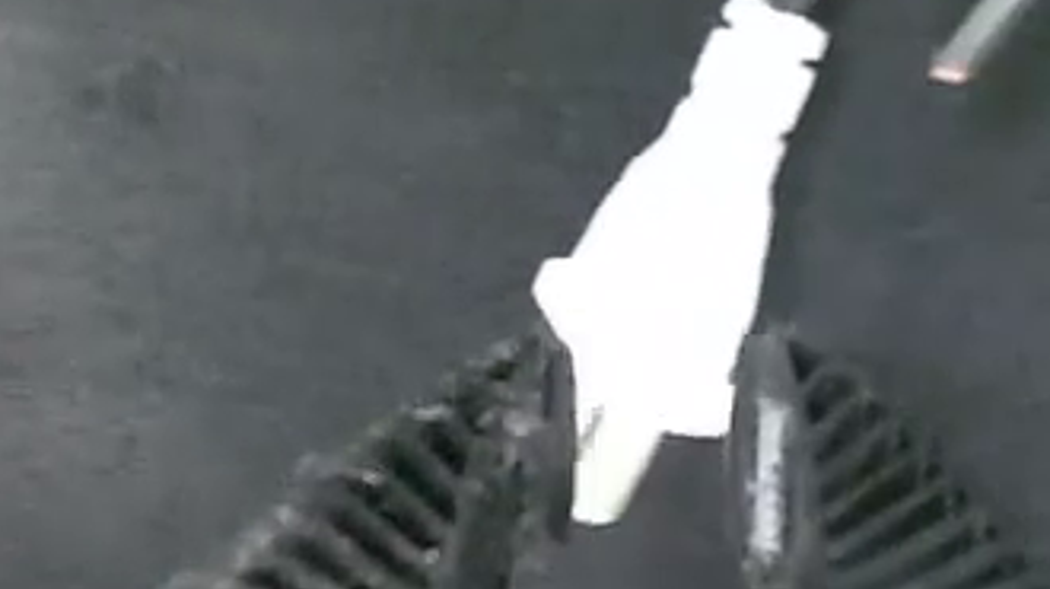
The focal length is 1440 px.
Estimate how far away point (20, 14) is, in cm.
14.2
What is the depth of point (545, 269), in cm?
15.2
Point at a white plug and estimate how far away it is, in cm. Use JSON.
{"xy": [653, 294], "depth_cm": 13.3}
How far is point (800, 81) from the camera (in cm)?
14.0
